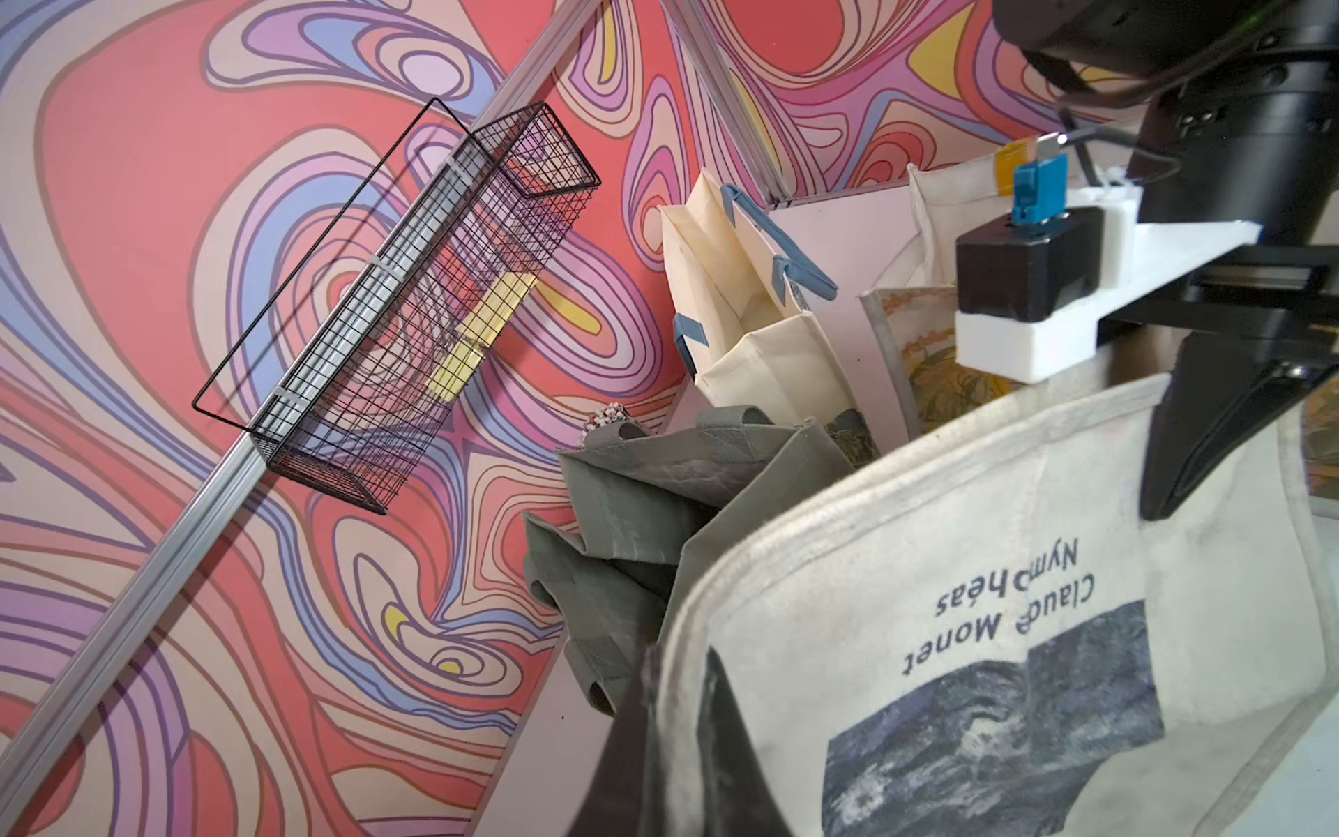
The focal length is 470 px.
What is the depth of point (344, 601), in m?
0.537
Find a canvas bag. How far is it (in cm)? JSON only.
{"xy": [750, 341], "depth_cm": 42.2}
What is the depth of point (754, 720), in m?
0.123
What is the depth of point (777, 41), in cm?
71.7
